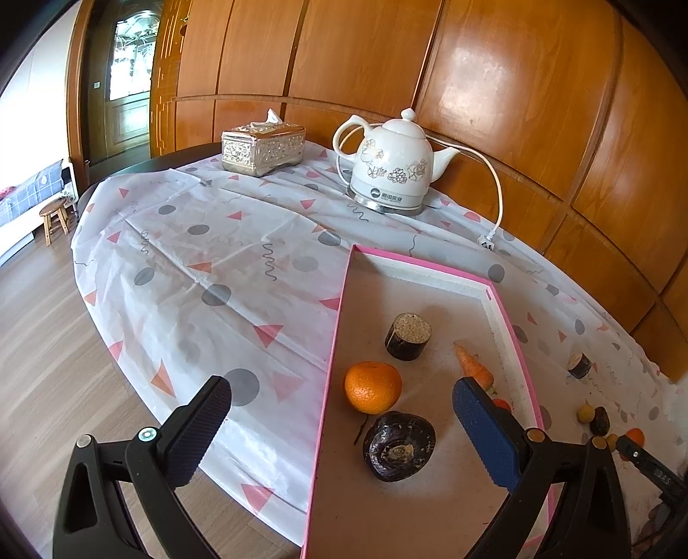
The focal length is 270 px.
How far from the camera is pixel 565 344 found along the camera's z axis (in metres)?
0.305

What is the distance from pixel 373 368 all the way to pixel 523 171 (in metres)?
0.513

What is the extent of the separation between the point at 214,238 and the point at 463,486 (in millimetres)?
372

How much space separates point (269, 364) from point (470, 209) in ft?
1.703

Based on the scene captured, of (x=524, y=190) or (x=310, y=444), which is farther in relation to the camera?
(x=524, y=190)

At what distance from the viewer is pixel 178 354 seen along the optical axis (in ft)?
0.615

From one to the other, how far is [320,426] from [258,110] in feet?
2.848

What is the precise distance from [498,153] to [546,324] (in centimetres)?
34.6

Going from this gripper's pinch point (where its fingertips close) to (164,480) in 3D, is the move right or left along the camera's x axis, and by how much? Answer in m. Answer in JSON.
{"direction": "left", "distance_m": 0.044}

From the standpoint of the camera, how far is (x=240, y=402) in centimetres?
17.1

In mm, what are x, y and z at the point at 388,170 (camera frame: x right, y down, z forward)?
(78, -216, 399)

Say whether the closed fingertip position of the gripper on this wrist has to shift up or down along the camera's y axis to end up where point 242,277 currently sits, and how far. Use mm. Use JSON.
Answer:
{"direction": "up", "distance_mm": 58}

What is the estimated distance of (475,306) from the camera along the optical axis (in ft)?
0.978

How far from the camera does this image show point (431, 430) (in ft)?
0.480

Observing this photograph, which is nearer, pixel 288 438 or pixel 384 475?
pixel 384 475

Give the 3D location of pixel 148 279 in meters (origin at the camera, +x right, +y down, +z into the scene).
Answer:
(-0.210, -0.023, 0.231)

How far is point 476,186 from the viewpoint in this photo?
0.471m

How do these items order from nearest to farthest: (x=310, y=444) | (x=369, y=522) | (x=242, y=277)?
(x=369, y=522), (x=310, y=444), (x=242, y=277)

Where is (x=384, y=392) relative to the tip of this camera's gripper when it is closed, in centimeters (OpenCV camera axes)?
(2.7, 2.5, 3.0)

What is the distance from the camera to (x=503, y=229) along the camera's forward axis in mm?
466

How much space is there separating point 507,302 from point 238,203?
0.438 m

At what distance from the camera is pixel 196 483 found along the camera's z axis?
14.1cm

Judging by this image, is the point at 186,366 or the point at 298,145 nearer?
the point at 186,366

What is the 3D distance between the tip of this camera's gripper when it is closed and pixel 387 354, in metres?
0.103

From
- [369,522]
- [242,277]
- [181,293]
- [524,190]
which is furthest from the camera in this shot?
[524,190]

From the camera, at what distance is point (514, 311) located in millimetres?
318

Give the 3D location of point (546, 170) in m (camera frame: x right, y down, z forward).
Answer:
(0.410, -0.260, 0.363)
